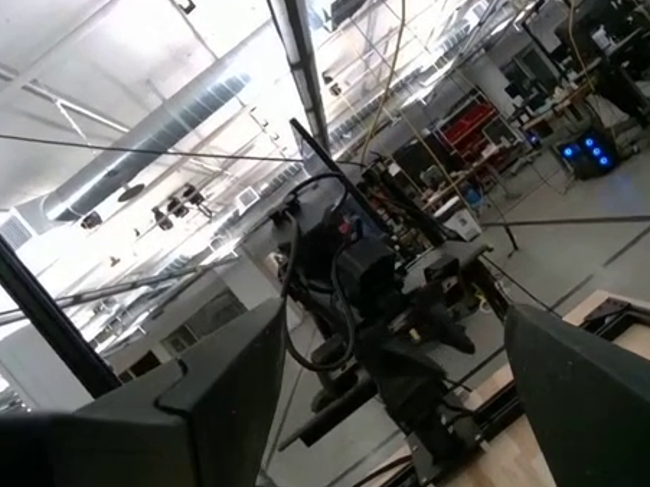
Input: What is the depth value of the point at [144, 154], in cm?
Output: 371.7 cm, roughly.
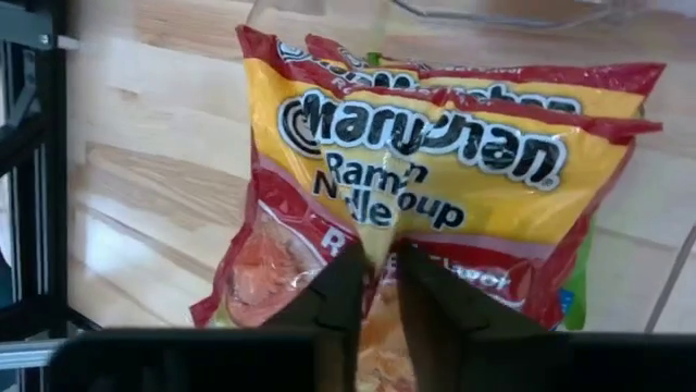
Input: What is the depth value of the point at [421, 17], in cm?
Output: 21.3 cm, roughly.
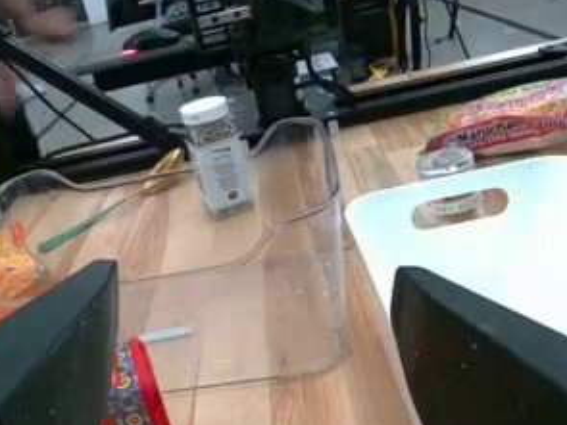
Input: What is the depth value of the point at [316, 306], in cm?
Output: 43.4 cm, roughly.
